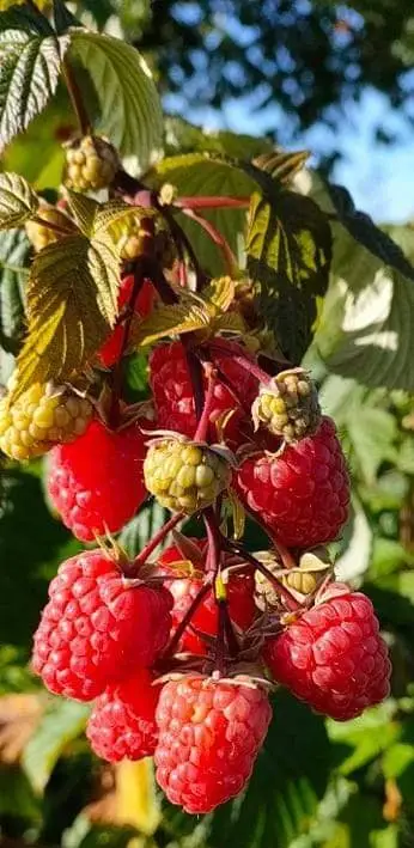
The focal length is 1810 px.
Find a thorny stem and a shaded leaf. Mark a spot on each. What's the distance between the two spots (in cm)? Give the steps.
Thorny stem: pixel (125, 346), depth ≈ 29.9 cm
Shaded leaf: pixel (67, 309), depth ≈ 28.7 cm
Difference across the image ≈ 1.0 cm
Depth difference = 29.9 - 28.7 = 1.2 cm
Straight-line distance = sqrt(difference across the image^2 + depth difference^2) = sqrt(1.0^2 + 1.2^2) = 1.6 cm
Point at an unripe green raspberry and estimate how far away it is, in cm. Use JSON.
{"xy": [184, 474], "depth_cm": 26.7}
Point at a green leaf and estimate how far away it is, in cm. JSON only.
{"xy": [290, 264], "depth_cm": 33.3}
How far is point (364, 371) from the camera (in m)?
0.380
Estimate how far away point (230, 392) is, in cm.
28.4
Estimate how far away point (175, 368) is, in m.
0.292
